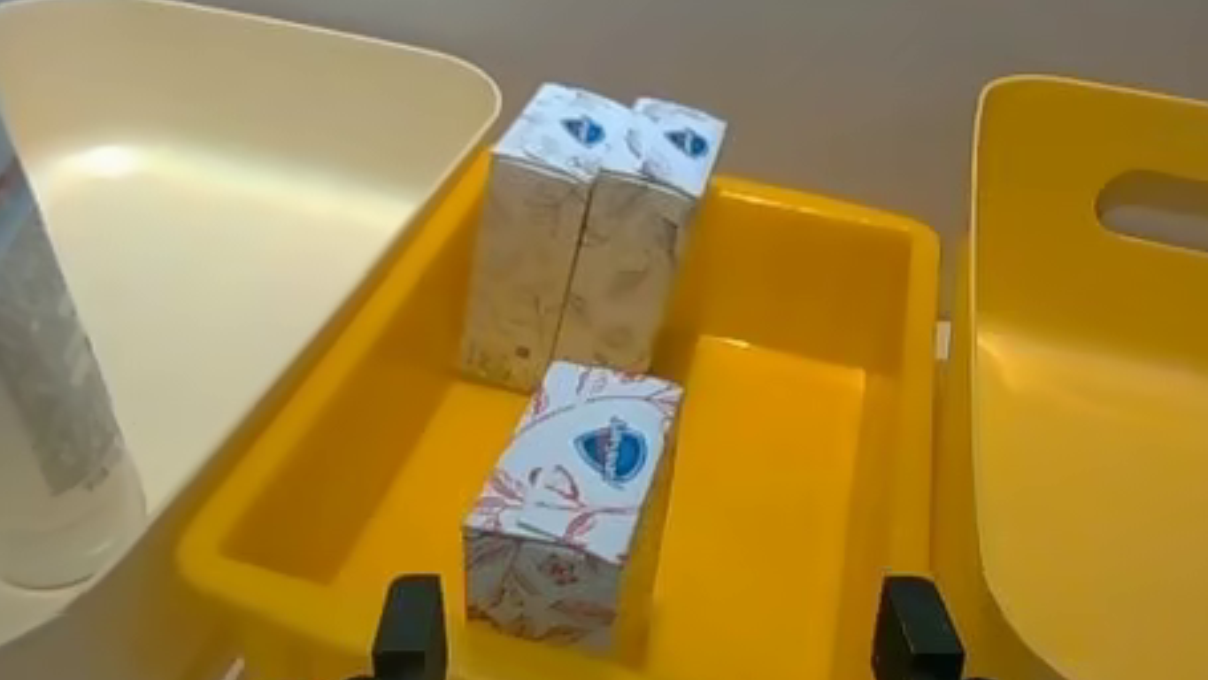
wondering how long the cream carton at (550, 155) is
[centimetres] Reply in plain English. It's about 11.2 cm long.
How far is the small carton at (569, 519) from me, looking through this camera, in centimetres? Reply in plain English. Approximately 22.2 cm.
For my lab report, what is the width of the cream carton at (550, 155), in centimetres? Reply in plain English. 3.4 cm, roughly.
